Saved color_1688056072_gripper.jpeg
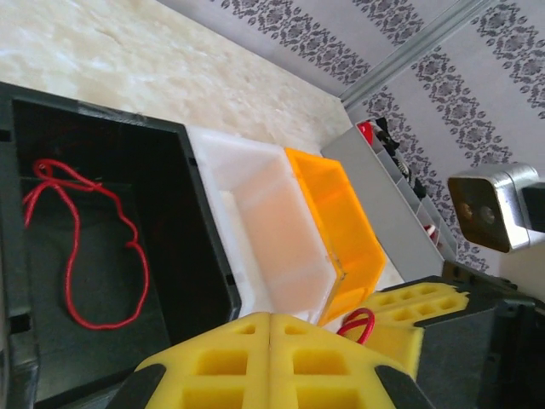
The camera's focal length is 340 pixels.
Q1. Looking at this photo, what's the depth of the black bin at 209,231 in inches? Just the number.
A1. 8.8

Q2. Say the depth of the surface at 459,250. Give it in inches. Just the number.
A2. 26.9

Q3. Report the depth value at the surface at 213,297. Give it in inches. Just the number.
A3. 8.7

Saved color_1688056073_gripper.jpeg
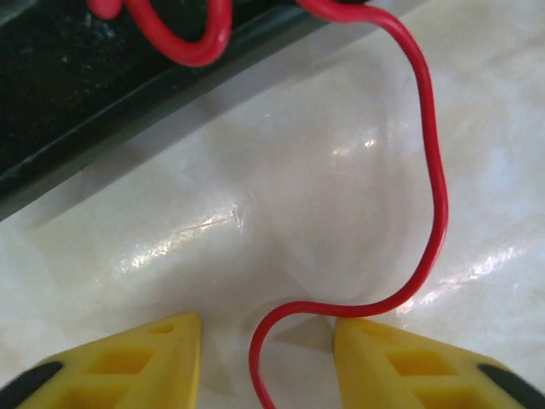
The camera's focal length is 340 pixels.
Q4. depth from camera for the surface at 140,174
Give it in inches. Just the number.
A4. 3.6

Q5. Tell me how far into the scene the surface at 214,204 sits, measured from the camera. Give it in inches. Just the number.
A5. 3.6

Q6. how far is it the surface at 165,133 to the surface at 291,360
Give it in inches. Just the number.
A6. 2.9

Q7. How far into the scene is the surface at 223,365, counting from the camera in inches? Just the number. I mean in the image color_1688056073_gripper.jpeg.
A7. 3.8

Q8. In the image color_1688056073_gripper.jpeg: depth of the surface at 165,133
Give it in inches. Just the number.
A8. 3.6

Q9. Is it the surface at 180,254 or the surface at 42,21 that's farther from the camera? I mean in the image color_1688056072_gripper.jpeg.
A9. surface at 42,21

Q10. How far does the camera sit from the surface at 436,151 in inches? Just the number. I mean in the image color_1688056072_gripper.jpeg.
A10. 28.4

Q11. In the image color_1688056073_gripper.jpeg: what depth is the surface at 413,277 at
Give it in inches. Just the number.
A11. 3.5

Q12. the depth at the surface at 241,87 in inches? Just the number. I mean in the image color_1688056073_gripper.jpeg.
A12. 3.5

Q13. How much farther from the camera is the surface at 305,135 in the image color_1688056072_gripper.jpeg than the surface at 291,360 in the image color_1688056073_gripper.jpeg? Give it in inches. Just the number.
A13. 19.7

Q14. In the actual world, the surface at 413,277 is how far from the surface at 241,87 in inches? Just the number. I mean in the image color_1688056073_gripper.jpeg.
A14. 2.7

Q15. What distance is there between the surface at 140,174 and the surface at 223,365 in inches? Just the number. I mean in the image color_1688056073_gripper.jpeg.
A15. 2.3

